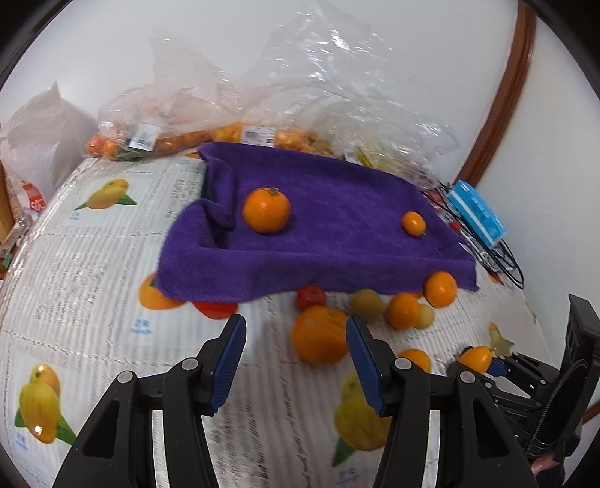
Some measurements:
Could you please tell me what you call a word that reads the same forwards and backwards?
A palindrome
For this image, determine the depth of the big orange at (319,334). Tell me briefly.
13.8 cm or so.
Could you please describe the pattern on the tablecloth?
It has rows of print-like text with pictures of fruit and green leaves.
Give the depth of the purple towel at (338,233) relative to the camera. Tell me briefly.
Estimated at 25.3 cm.
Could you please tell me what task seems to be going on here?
Picking up and moving fruit
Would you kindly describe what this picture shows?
Black grippers reach over a table with a printed cloth, where round fruits lie on and around a purple towel, with clear plastic bags behind it.
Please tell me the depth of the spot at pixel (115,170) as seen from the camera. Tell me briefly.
It's about 23.4 cm away.
